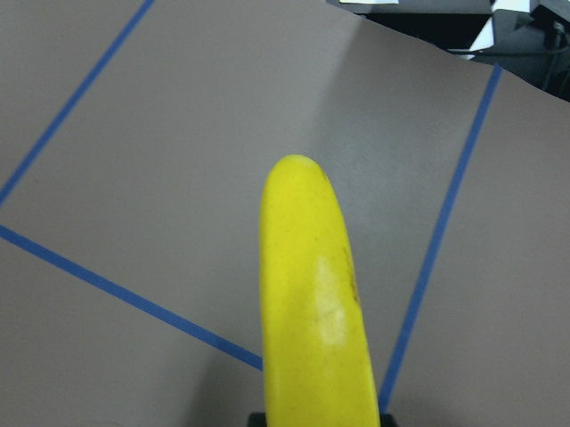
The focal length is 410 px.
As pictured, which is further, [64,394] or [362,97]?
[362,97]

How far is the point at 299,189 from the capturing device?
0.163 m

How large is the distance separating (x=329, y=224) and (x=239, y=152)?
292mm

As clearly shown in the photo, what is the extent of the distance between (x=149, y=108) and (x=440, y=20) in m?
0.406

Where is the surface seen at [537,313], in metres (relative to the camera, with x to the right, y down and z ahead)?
(0.238, 0.096, 0.387)

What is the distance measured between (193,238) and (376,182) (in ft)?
0.633

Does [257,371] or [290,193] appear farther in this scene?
[257,371]

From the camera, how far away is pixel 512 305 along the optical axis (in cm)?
38.9

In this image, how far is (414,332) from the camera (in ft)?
1.237

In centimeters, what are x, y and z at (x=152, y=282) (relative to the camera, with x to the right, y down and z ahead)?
(-12.3, 6.6, 38.2)

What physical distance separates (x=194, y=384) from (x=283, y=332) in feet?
0.858

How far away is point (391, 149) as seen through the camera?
17.22 inches

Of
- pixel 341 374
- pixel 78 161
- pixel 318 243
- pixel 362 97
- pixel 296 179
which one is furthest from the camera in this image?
pixel 362 97

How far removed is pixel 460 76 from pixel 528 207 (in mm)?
166

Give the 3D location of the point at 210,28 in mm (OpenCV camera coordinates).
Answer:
(-87, -214, 479)

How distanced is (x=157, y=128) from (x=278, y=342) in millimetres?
355

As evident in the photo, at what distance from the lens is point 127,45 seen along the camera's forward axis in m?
0.467

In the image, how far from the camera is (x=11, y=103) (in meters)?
0.437

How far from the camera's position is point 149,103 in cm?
44.4

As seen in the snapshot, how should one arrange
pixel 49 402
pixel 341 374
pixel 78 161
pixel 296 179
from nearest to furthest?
pixel 341 374, pixel 296 179, pixel 49 402, pixel 78 161

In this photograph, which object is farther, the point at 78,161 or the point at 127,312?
the point at 78,161

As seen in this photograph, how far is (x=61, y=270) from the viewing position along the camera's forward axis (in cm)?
38.3

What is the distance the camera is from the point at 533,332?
15.01 inches
